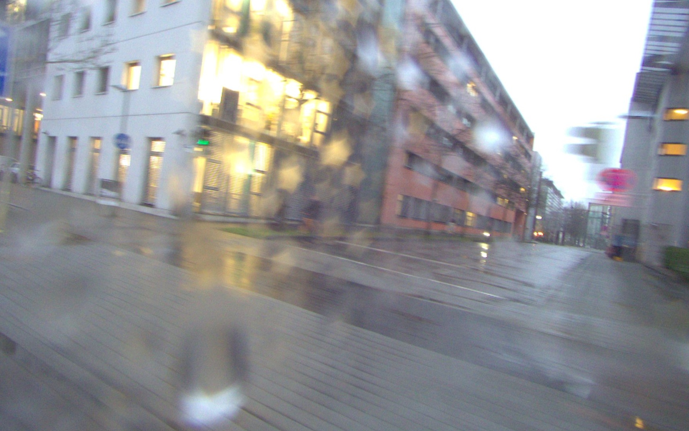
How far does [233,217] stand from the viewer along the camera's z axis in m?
18.1

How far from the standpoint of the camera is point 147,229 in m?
11.9

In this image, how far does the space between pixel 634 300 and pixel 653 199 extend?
30831 millimetres

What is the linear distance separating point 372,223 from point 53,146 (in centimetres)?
2105

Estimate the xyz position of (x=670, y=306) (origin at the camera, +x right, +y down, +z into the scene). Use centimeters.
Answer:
(847, 228, 1042)

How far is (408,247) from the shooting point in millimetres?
18586

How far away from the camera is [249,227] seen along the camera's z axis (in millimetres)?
16174

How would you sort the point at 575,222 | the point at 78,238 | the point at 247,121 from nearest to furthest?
1. the point at 78,238
2. the point at 575,222
3. the point at 247,121

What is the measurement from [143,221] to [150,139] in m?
5.40

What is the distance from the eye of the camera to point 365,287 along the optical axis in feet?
25.9

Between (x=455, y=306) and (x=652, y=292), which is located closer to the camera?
(x=455, y=306)

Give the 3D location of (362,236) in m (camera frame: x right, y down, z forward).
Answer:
(0.86, 0.99, 18.86)

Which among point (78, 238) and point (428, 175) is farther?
point (428, 175)

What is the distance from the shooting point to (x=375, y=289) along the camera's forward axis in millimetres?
7828

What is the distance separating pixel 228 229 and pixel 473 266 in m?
9.02

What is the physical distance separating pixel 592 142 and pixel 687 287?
13.1 meters

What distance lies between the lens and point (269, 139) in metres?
19.5

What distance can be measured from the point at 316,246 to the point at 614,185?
29.2ft

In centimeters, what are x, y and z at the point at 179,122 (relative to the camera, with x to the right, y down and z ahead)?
(-679, -364, 1606)

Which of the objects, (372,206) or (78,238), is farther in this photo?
(372,206)

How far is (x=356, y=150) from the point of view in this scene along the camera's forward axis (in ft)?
87.8

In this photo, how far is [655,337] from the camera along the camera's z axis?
6.73 metres

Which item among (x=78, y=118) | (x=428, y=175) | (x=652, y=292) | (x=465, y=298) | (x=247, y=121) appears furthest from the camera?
(x=428, y=175)
